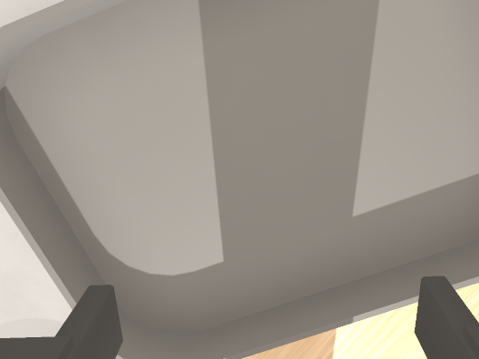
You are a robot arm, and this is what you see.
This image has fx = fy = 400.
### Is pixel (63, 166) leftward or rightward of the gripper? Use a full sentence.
Aligning the TCP with pixel (63, 166) requires a shift to the left.

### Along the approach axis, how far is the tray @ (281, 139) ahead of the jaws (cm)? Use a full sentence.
The forward offset of the tray from the gripper's fingertips along the gripper's pointing direction is 10.8 cm.

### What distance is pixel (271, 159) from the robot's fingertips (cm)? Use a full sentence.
The distance separating pixel (271, 159) from the fingertips is 10.9 cm.

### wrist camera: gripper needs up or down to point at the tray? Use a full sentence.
The gripper, to aim squarely at the tray, must move in the image up.

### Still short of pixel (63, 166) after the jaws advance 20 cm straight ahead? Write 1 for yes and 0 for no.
0

